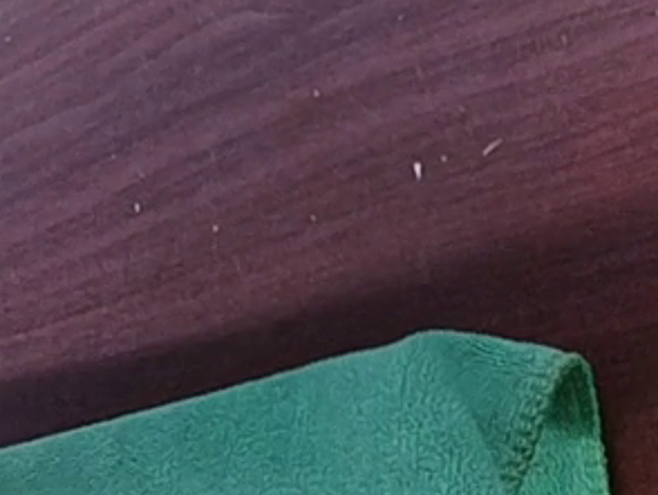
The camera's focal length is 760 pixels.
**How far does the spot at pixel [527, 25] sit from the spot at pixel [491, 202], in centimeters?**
They're about 6.1 centimeters apart.

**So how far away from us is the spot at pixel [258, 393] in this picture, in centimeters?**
About 21.4 centimeters.

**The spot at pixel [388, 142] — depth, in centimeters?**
It's about 23.6 centimeters away.

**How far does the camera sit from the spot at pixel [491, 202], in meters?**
I'd say 0.216 meters.

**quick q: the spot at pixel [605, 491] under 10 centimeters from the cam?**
No

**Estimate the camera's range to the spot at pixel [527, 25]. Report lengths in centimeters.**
Close to 22.9 centimeters.

